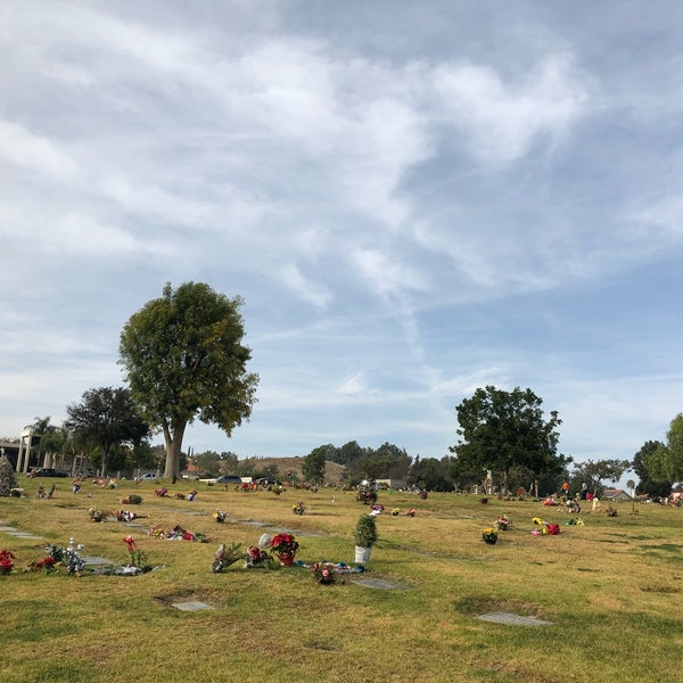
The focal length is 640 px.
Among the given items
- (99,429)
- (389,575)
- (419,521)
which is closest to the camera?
(389,575)

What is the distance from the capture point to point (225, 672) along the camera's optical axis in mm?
5965

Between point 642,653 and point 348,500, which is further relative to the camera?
point 348,500

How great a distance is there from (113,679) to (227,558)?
17.6 feet

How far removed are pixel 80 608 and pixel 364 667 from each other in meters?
3.96

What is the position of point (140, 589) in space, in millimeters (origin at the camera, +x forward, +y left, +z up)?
(9383, 2941, -3624)

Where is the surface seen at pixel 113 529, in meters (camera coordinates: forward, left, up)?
(16.45, 5.86, -4.84)

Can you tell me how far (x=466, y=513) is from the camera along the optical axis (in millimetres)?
27984

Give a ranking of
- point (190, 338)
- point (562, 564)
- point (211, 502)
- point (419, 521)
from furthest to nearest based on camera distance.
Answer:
point (190, 338) → point (211, 502) → point (419, 521) → point (562, 564)

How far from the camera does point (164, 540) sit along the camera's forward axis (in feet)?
48.7

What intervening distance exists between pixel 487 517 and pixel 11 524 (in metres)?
17.6

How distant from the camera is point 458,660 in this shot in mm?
6680

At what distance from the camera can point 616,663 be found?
6.88 meters

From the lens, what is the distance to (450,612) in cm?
889

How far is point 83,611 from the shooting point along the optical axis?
794 centimetres

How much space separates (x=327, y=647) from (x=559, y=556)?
1030 cm

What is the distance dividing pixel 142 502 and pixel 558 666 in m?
23.7

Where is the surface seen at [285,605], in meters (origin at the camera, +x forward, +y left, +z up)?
(8.88, 0.78, -3.65)

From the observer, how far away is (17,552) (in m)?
12.1

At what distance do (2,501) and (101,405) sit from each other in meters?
43.6

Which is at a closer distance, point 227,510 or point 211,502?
point 227,510

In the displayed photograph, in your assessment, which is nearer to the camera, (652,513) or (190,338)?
(652,513)

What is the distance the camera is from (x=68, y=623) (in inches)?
291
